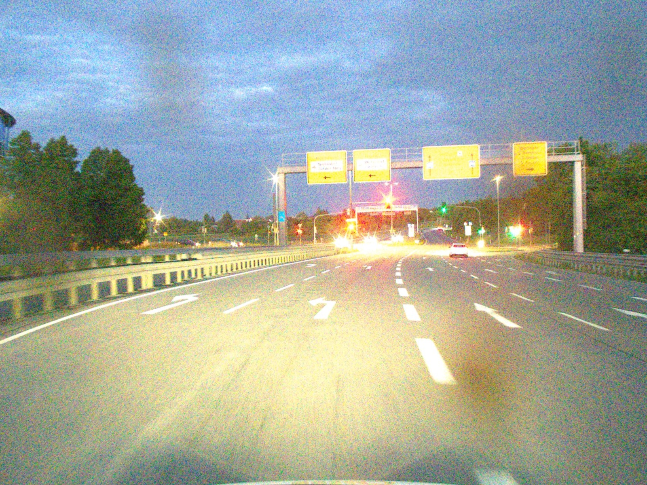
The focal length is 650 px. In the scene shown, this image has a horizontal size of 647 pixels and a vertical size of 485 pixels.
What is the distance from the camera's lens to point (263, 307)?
15.5 m

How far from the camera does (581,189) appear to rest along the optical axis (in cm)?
4664

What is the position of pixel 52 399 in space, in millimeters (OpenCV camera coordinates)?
(-2671, 1478, 6381)

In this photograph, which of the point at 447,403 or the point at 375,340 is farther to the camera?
the point at 375,340

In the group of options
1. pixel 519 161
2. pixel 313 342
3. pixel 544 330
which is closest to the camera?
pixel 313 342

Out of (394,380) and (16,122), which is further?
(16,122)

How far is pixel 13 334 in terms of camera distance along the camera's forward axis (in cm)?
1057

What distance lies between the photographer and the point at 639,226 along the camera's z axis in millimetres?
46763

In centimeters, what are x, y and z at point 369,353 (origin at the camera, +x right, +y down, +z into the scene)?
(64, 149, 921)

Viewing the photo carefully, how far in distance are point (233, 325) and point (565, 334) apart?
20.1 ft

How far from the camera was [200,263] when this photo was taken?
25094mm

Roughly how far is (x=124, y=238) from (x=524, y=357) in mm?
69023

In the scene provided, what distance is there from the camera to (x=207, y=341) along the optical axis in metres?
10.0

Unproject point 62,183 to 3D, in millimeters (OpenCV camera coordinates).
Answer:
(-23191, -5012, 57548)

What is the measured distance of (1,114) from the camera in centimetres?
7475

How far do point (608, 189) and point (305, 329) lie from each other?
46307 mm

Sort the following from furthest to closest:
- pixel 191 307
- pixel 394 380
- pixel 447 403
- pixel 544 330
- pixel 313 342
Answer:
pixel 191 307 > pixel 544 330 > pixel 313 342 > pixel 394 380 > pixel 447 403

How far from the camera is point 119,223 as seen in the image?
72.2m

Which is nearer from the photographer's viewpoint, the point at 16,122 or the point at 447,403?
the point at 447,403

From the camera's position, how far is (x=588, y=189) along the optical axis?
55035 mm

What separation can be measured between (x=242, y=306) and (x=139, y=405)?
9.23 m

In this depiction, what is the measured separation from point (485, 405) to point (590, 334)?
21.5ft

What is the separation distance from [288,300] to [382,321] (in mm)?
4992
